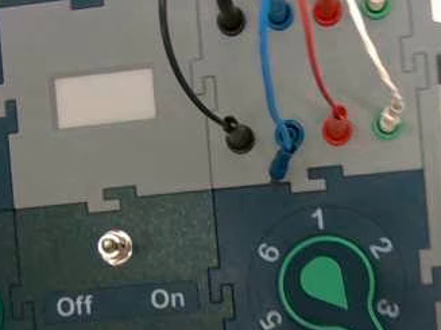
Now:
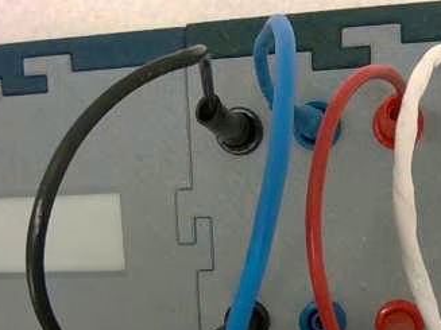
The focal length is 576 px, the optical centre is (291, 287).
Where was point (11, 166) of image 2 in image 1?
[77, 54]
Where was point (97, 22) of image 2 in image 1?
hidden
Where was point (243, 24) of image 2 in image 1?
out of view
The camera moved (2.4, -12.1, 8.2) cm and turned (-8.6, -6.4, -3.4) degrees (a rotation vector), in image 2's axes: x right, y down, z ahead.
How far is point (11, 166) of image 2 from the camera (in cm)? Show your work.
Same point in image 1: (77, 54)
Lens distortion: small
Corrected for the turn = (77, 54) rotated by (8.6, 6.4, 3.4) degrees = (151, -55)
Parallax in y = -55 - 166 = -221 px
Pixels from centre = -55 - 287 = -342 px
Depth = (focal length * move down - pixels from centre * move ahead) / parallax = (576 * (-12.1) - (-342) * 8.2) / (-221) = (-6969.6 - (-2804.4)) / (-221) = -4165.2 / (-221) = 18.8 cm
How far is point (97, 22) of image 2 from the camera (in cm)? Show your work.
Same point in image 1: hidden, so can't triangulate
Depth by eye ≈ 26.0 cm
